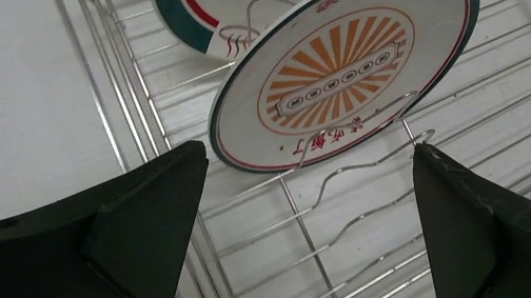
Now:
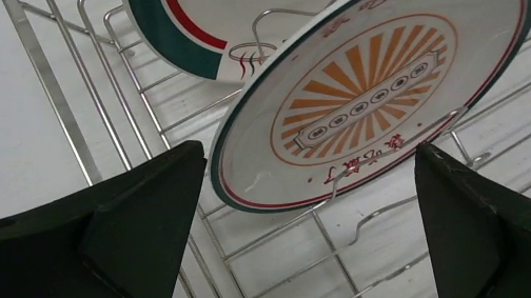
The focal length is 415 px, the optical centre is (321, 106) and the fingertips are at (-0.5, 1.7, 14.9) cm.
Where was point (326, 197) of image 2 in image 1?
[293, 166]
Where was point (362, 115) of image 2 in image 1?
[333, 92]
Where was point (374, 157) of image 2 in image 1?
[337, 136]
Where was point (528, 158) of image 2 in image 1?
[463, 151]
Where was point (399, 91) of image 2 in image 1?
[365, 75]
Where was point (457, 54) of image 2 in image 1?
[413, 49]
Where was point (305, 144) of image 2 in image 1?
[283, 112]
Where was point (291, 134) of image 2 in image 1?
[274, 99]
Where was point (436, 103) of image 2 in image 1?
[392, 92]
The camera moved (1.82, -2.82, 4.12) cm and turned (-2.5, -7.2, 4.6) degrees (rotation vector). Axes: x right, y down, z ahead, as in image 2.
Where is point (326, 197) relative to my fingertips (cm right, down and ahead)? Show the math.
Match in image 1: (293, 166)
Lens distortion: small
With the camera's turn undone = (293, 166) rotated by (2.5, 7.2, -4.6) degrees = (349, 148)
Shift in y = 148 - 197 = -49 px
Pixels from centre = 148 - 106 = 42 px
Depth = (focal length * move down - pixels from centre * move ahead) / shift = (415 * (-2.82) - 42 * 4.12) / (-49) = (-1170.3 - 173.04) / (-49) = -1343.34 / (-49) = 27.4 cm
Right of the camera = (x - centre x) * depth / focal length = (326 - 321) * 27.4 / 415 = 0.3 cm
Down from the camera = (y - centre y) * depth / focal length = (197 - 106) * 27.4 / 415 = 6.0 cm
From the fingertips = (right, down, depth) - fingertips = (0.3, 6.0, 27.4) - (-0.5, 1.7, 14.9) = (0.8, 4.3, 12.5) cm
Between the fingers? no
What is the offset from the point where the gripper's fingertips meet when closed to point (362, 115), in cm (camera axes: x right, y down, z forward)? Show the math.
Match in image 1: (333, 92)
Lens distortion: small
With the camera's turn undone = (333, 92) rotated by (2.5, 7.2, -4.6) degrees = (384, 71)
Shift in y = 71 - 115 = -44 px
Pixels from centre = 71 - 106 = -35 px
Depth = (focal length * move down - pixels from centre * move ahead) / shift = (415 * (-2.82) - (-35) * 4.12) / (-44) = (-1170.3 - (-144.2)) / (-44) = -1026.1 / (-44) = 23.3 cm
Right of the camera = (x - centre x) * depth / focal length = (362 - 321) * 23.3 / 415 = 2.3 cm
Down from the camera = (y - centre y) * depth / focal length = (115 - 106) * 23.3 / 415 = 0.5 cm
From the fingertips = (right, down, depth) - fingertips = (2.3, 0.5, 23.3) - (-0.5, 1.7, 14.9) = (2.8, -1.2, 8.4) cm
Between the fingers? no
